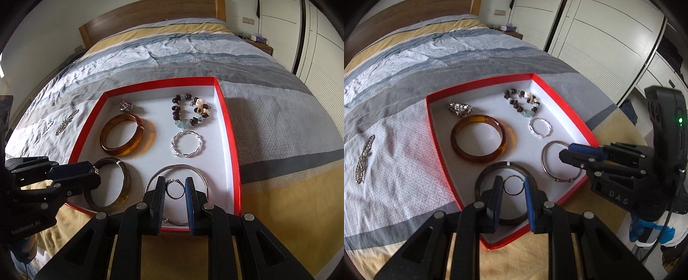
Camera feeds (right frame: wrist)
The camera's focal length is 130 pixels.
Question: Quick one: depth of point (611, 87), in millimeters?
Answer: 807 millimeters

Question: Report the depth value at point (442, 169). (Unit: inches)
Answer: 4.3 inches

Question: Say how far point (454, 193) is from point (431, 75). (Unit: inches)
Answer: 11.5 inches

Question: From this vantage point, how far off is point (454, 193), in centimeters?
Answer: 10.3 centimeters

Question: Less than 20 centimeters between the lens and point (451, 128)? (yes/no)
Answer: Yes

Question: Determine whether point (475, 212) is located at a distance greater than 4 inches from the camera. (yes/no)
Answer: No

